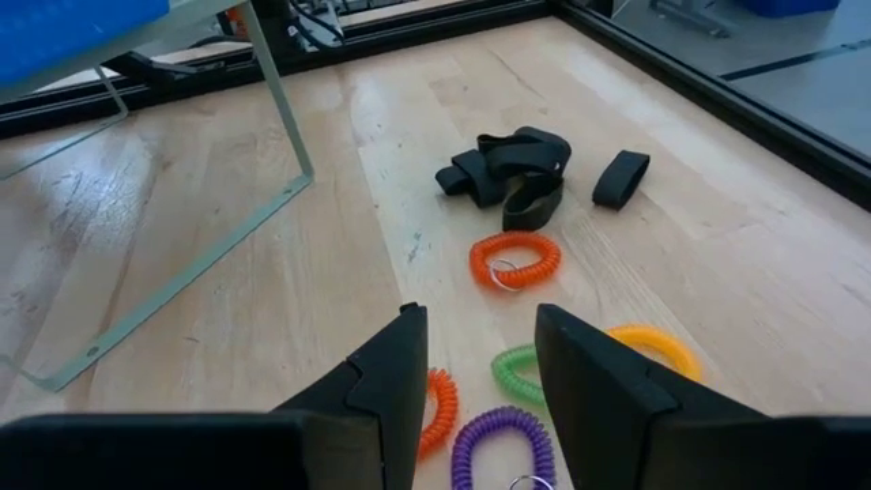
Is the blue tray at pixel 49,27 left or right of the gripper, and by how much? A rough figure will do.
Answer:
Left: 18 centimetres
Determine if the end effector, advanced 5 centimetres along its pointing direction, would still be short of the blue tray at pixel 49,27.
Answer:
Yep
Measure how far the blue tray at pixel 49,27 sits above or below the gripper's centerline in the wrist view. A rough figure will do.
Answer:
Up: 8 centimetres
